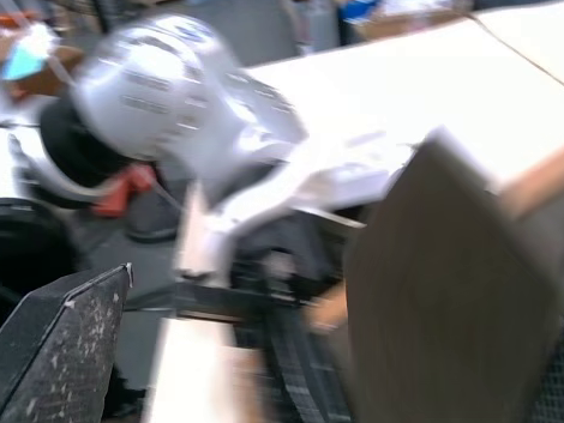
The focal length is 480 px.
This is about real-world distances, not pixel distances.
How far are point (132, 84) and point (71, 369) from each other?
0.19 m

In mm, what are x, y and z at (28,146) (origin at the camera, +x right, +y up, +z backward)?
(-149, 38, -272)

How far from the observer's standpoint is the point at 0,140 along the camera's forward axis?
0.28 m

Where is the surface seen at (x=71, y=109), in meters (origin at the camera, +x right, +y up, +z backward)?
(-0.115, 0.056, -0.256)

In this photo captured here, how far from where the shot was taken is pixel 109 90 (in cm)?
23.6

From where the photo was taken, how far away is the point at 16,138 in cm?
27.8

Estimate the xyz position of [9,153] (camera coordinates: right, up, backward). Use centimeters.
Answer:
(-16.3, 3.4, -27.6)

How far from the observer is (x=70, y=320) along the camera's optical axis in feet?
0.23

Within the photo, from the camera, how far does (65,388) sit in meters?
0.07

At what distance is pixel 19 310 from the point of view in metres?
0.07

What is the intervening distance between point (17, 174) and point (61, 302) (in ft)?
0.78

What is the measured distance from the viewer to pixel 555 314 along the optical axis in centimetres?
7.1

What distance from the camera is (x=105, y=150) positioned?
26.1cm

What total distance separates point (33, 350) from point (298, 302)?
0.409ft

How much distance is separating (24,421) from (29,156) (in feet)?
0.82

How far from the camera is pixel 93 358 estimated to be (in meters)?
0.07

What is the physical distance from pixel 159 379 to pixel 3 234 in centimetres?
12.9

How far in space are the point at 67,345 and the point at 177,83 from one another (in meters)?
0.18
